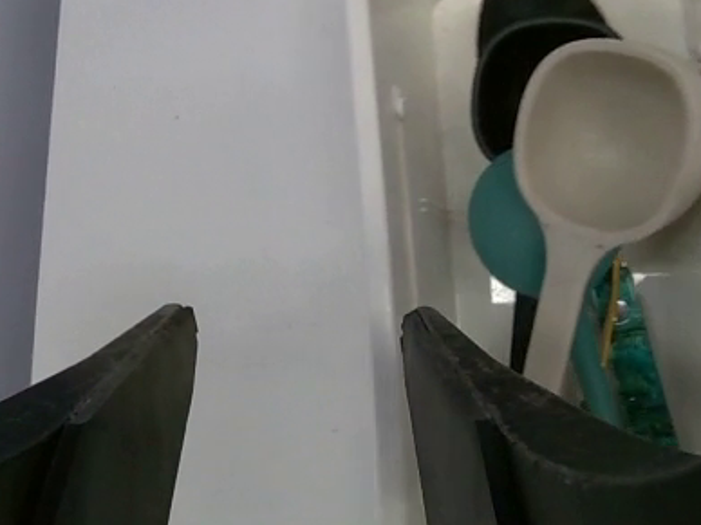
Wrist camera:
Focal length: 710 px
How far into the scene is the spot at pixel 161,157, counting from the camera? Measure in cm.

30.4

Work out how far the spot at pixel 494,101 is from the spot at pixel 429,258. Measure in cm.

5.4

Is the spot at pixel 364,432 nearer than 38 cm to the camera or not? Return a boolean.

true

